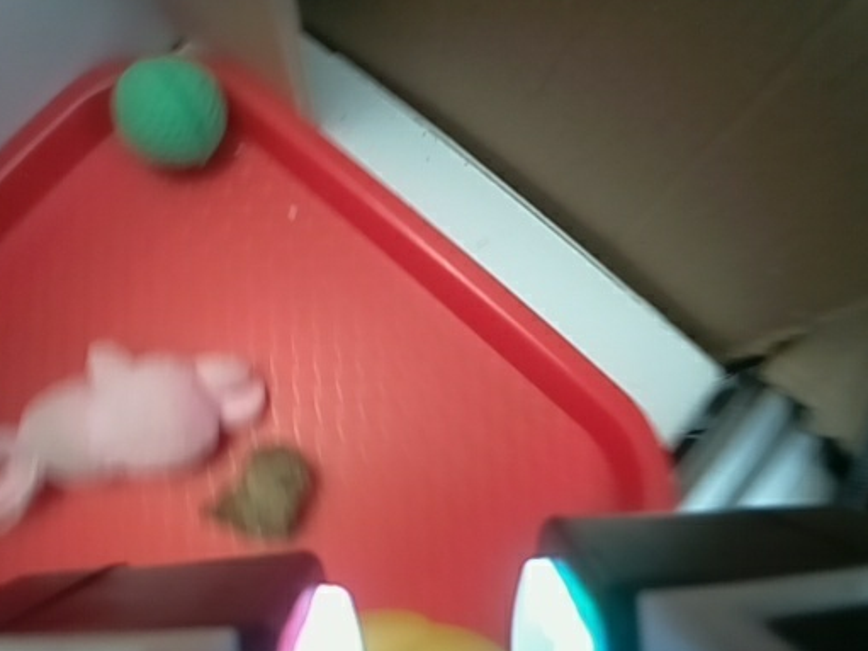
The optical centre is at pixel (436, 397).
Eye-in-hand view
Operator: Determine the vector, in mm, from the camera's origin to the pink plush bunny, with components along x right, y up, z backward.
Robot: (-91, -5, -177)
Operator: What translation vector, in mm, points from the camera to the green knitted ball? Axes: x right, y up, z backward.
Robot: (-95, 105, -190)
